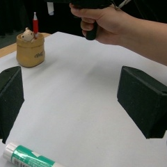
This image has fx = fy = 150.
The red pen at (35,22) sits 34.8 centimetres from the camera.
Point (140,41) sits 32.3 centimetres from the camera.
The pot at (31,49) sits 38.1 centimetres from the camera.
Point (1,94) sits 7.1 centimetres from the camera.
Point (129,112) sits 10.7 centimetres from the camera.
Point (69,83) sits 36.8 centimetres from the camera.
